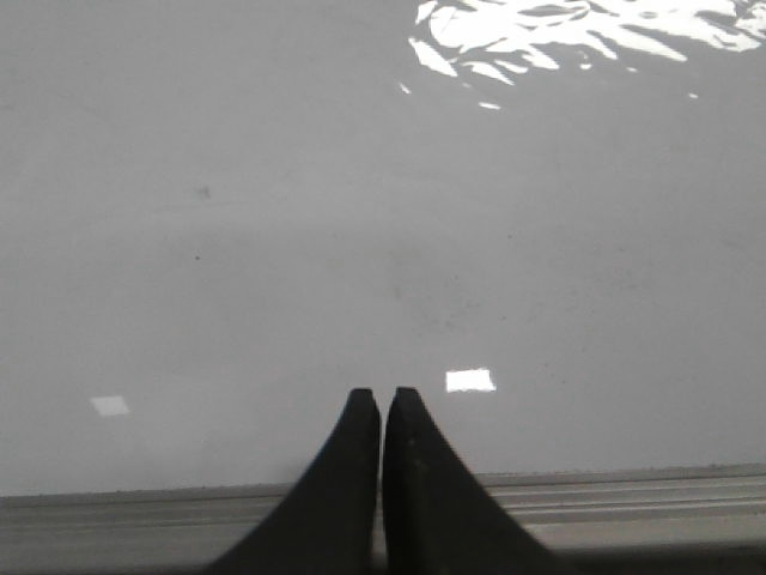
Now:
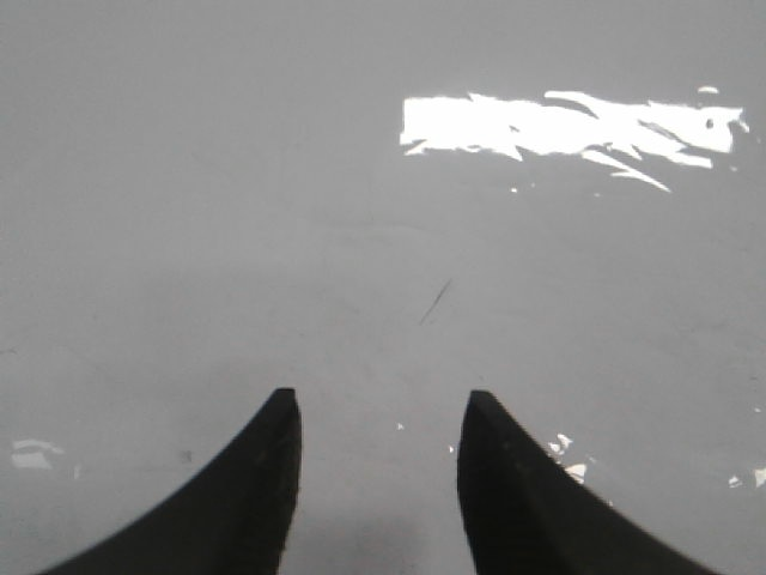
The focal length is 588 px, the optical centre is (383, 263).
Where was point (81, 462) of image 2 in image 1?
[92, 208]
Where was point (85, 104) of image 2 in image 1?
out of view
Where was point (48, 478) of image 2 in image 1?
[59, 226]
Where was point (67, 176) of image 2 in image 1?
out of view
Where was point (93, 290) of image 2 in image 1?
[78, 27]
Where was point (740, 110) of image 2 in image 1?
out of view
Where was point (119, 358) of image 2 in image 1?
[115, 97]
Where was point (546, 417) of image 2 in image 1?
[594, 107]
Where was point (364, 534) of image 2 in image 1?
[399, 251]
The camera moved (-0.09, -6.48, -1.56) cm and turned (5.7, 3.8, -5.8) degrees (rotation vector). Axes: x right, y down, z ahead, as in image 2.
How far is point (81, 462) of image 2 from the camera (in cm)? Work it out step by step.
In image 1: (92, 208)
Lens distortion: small
With the camera's turn undone = (92, 208) rotated by (-5.7, -3.8, 5.8) degrees = (48, 234)
Shift in y = 234 - 462 = -228 px
Pixels from centre = 234 - 263 = -29 px
Depth = (focal length * move down - pixels from centre * move ahead) / shift = (588 * (-6.48) - (-29) * (-1.56)) / (-228) = (-3810.24 - 45.24) / (-228) = -3855.48 / (-228) = 16.9 cm
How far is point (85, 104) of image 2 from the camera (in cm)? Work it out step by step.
In image 1: out of view, so can't triangulate
Depth ~ 18.6 cm
